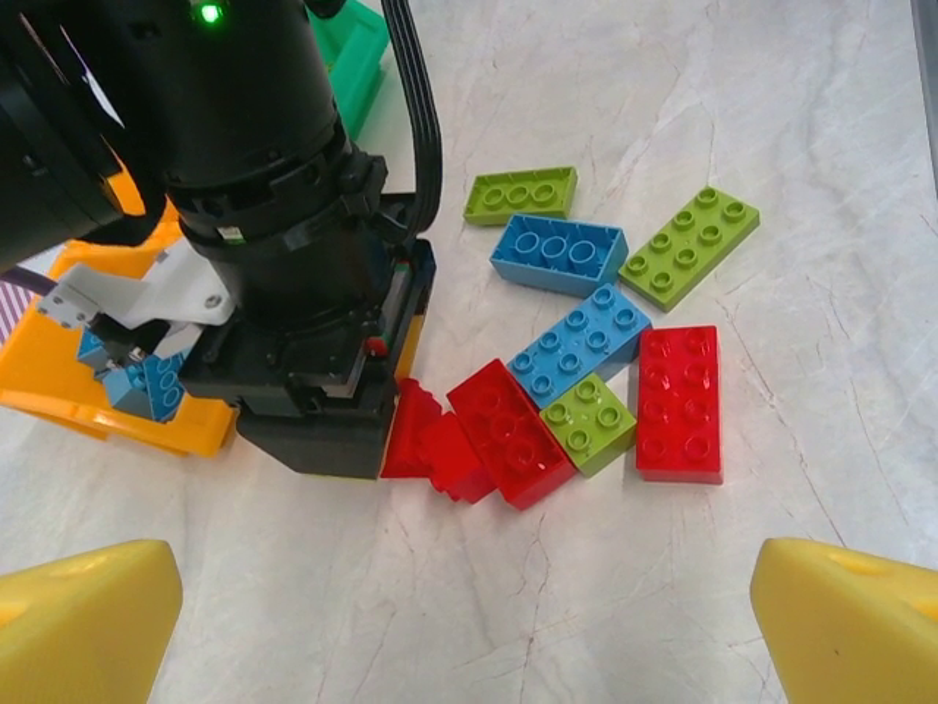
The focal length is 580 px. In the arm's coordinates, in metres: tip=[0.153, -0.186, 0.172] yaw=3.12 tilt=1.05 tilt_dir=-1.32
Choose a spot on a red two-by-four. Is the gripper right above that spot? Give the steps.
Red two-by-four: at (680, 401)
Going straight down, the gripper lands at: (644, 639)
Offset right in the image: about 0.032 m
Offset up in the image: about 0.085 m
Image right, in the arm's axes = (cos(yaw), sin(yaw)) = (cos(3.12), sin(3.12)) = (-1.000, 0.022)
Image up, in the arm's axes = (-sin(yaw), cos(yaw)) = (-0.022, -1.000)
Move = offset right * image right + offset up * image up = 0.032 * (-1.000, 0.022) + 0.085 * (-0.022, -1.000) = (-0.034, -0.084) m
Goal = tip + move = (0.153, -0.186) + (-0.034, -0.084) = (0.119, -0.270) m
Distance to move = sqrt((-0.034)^2 + (-0.084)^2) = 0.091 m
Lined up (within 0.02 m)? 0.091 >= 0.02, so no
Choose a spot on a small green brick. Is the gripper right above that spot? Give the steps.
Small green brick: at (589, 421)
Going straight down, the gripper lands at: (644, 639)
Offset right in the image: about -0.006 m
Offset up in the image: about 0.083 m
Image right, in the arm's axes = (cos(yaw), sin(yaw)) = (cos(3.12), sin(3.12)) = (-1.000, 0.022)
Image up, in the arm's axes = (-sin(yaw), cos(yaw)) = (-0.022, -1.000)
Move = offset right * image right + offset up * image up = -0.006 * (-1.000, 0.022) + 0.083 * (-0.022, -1.000) = (0.004, -0.083) m
Goal = tip + move = (0.153, -0.186) + (0.004, -0.083) = (0.157, -0.269) m
Distance to move = sqrt(0.004^2 + (-0.083)^2) = 0.083 m
Lined up (within 0.02 m)? 0.083 >= 0.02, so no
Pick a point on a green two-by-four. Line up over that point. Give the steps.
Green two-by-four: at (689, 245)
Going straight down, the gripper lands at: (644, 639)
Offset right in the image: about 0.051 m
Offset up in the image: about 0.167 m
Image right, in the arm's axes = (cos(yaw), sin(yaw)) = (cos(3.12), sin(3.12)) = (-1.000, 0.022)
Image up, in the arm's axes = (-sin(yaw), cos(yaw)) = (-0.022, -1.000)
Move = offset right * image right + offset up * image up = 0.051 * (-1.000, 0.022) + 0.167 * (-0.022, -1.000) = (-0.055, -0.166) m
Goal = tip + move = (0.153, -0.186) + (-0.055, -0.166) = (0.098, -0.352) m
Distance to move = sqrt((-0.055)^2 + (-0.166)^2) = 0.175 m
Lined up before the move (within 0.02 m)? 0.175 >= 0.02, so no
